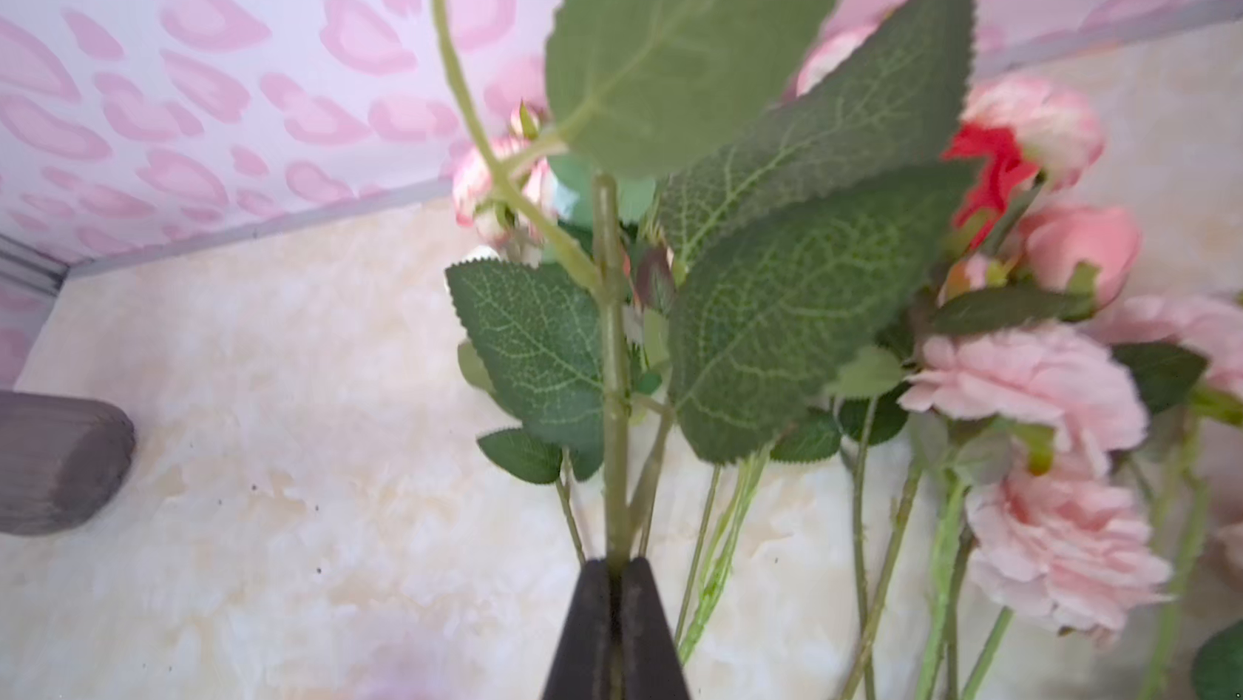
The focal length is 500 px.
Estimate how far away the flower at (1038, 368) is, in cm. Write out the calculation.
Physical size ≈ 3.8 cm
Edge pixels: (1021, 422), (1054, 323)
Apparent size = √((1054 - 1021)² + (422 - 323)²) = 104 px
Distance = focal length · physical size / apparent size = 500 · 3.8 / 104 = 18.3 cm
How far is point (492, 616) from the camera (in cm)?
29.6
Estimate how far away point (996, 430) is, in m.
0.200
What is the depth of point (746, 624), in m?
0.260
